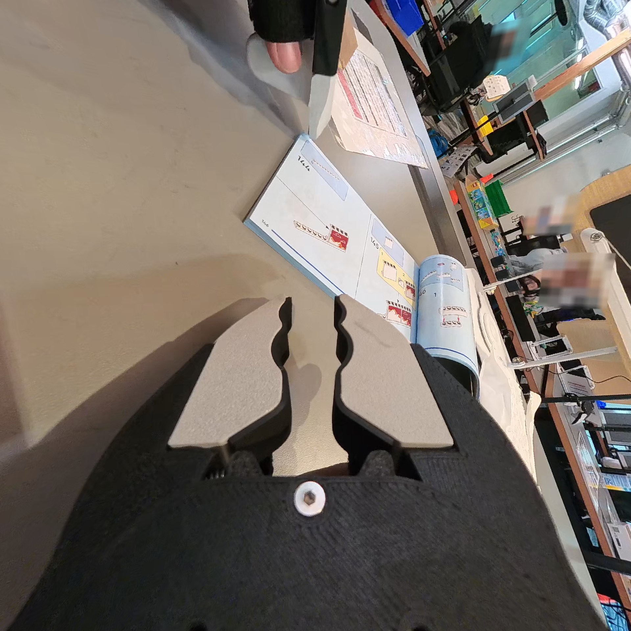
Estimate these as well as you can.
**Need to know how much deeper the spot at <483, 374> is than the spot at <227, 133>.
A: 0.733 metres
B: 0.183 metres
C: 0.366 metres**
B: 0.183 metres

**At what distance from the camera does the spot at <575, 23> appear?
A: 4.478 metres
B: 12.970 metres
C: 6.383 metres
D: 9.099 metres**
A: 4.478 metres

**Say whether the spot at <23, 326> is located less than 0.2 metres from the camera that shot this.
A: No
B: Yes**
B: Yes

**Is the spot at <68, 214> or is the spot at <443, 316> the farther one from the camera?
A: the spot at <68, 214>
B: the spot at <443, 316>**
B: the spot at <443, 316>

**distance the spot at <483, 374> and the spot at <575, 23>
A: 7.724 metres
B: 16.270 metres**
A: 7.724 metres

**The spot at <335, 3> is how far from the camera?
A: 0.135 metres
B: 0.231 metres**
A: 0.135 metres

